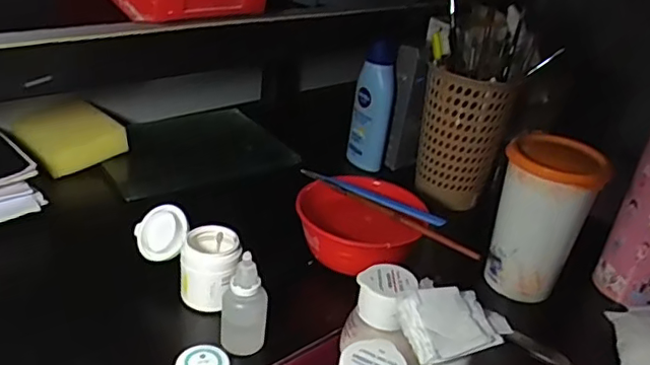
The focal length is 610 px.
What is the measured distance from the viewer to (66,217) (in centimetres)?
55.8

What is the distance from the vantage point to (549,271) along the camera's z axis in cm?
49.2

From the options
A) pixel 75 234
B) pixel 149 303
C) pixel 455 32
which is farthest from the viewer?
pixel 455 32

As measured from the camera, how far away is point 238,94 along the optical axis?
2.692 feet

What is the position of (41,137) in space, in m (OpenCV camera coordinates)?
(-0.286, -0.046, 0.611)

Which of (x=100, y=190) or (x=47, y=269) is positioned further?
(x=100, y=190)

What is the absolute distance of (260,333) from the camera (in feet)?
1.380

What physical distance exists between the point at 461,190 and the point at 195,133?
298 mm

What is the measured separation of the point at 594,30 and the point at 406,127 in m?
0.541

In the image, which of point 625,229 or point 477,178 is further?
point 477,178

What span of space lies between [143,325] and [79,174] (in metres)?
0.201

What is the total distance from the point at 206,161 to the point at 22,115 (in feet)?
0.653

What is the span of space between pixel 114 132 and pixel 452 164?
1.128ft

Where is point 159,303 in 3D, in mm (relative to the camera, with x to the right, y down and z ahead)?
(-135, 99, 493)

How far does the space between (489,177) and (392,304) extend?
0.292m

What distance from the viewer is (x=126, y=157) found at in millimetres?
625

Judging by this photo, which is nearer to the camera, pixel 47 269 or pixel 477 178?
pixel 47 269

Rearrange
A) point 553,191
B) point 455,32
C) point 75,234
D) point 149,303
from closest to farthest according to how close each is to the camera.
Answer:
point 553,191, point 149,303, point 75,234, point 455,32

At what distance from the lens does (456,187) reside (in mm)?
614

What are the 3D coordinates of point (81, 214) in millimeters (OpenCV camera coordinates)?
(-226, 30, 564)

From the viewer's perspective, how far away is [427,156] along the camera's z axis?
612mm

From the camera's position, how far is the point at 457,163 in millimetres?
595

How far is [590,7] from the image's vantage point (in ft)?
3.387
